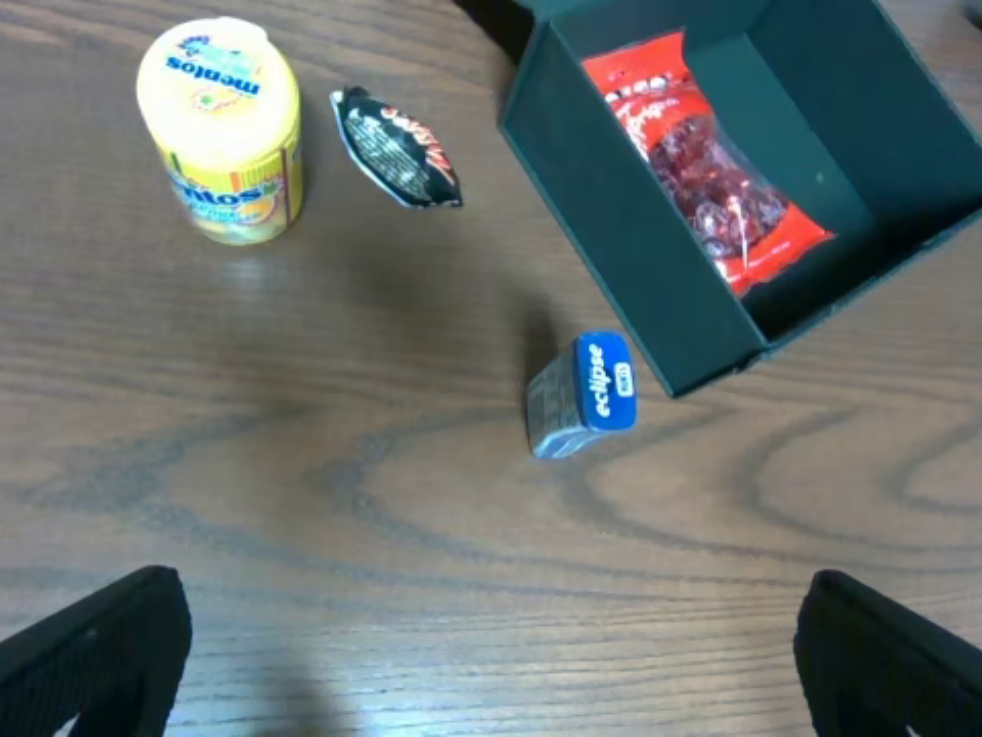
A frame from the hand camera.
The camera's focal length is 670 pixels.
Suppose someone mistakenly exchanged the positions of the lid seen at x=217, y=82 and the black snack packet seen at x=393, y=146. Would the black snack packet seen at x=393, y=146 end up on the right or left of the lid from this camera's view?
left
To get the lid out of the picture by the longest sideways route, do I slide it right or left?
right
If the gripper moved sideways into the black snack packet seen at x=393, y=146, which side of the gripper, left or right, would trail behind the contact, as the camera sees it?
right
